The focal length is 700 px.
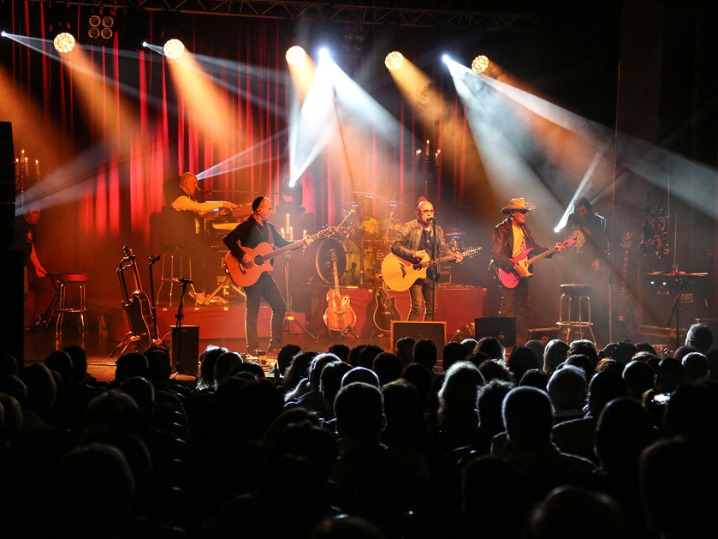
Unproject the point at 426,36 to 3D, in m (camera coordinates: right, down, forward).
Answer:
(1.41, -4.85, 14.60)

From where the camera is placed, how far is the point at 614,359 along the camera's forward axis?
5.65 metres

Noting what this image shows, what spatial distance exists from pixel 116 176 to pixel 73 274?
11.2ft

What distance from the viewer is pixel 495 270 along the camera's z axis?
9.90 metres

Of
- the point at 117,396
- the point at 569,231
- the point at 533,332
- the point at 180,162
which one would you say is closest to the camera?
the point at 117,396

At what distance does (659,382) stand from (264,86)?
1161 centimetres

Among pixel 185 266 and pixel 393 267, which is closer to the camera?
pixel 393 267

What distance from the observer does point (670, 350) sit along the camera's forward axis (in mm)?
8832

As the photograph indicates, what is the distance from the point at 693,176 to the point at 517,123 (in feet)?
12.0

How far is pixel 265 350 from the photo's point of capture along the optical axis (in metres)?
9.73

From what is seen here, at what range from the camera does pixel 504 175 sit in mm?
14275

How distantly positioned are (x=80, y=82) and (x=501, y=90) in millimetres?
8239

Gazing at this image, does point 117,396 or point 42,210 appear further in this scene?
point 42,210

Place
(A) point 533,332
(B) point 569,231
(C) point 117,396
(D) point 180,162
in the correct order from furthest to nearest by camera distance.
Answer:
(D) point 180,162, (B) point 569,231, (A) point 533,332, (C) point 117,396

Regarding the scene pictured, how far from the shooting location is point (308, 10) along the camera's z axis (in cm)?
1286

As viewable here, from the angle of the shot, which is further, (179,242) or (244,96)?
(244,96)

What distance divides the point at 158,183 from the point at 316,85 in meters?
3.83

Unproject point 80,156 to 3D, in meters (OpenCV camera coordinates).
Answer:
(-5.37, -2.18, 13.51)

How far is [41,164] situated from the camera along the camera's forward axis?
1336 cm

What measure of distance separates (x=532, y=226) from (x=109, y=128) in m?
8.38

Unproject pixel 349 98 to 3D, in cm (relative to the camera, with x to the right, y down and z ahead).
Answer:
(-20, -367, 1502)

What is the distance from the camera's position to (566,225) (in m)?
11.8

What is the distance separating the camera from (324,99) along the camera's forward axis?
1483 centimetres
